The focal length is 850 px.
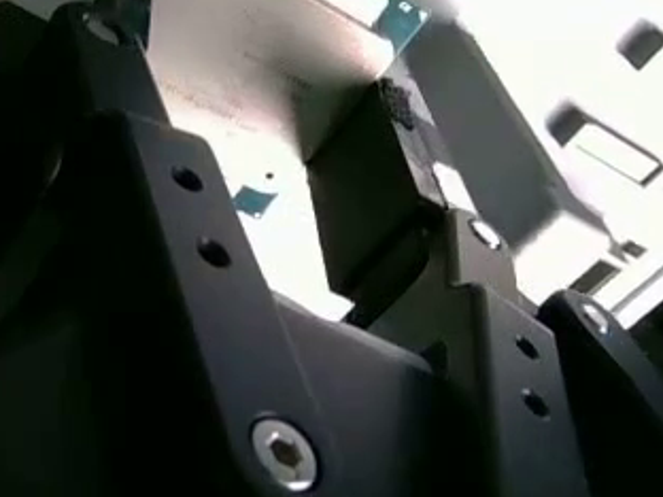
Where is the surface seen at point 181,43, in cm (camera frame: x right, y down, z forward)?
(-2.6, -3.5, 14.2)

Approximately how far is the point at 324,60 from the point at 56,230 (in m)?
0.071

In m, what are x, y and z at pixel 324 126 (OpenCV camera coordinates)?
(-0.002, -0.023, 0.160)

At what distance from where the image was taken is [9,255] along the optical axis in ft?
0.327

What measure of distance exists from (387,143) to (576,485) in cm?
7.2

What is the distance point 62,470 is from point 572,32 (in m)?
0.368

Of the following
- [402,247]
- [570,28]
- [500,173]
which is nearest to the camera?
[402,247]

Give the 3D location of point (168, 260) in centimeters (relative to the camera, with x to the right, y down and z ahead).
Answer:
(-1.5, 0.1, 7.7)

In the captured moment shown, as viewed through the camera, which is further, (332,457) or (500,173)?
(500,173)

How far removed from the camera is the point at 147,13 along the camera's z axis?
4.94 inches

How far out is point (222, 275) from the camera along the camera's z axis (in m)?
0.080

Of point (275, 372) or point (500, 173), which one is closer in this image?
point (275, 372)

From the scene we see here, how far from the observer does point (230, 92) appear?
0.151 meters

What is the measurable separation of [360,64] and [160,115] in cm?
6.1

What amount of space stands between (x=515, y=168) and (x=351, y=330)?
21.2cm

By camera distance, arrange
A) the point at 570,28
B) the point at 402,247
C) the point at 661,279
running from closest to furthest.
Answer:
1. the point at 402,247
2. the point at 570,28
3. the point at 661,279

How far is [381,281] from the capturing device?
0.138 metres

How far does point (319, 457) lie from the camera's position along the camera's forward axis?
7.1 centimetres

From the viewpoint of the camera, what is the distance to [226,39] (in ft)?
0.472

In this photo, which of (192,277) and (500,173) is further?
(500,173)

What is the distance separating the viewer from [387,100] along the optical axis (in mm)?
154

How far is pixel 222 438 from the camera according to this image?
65mm

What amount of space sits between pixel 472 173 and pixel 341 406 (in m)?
0.241
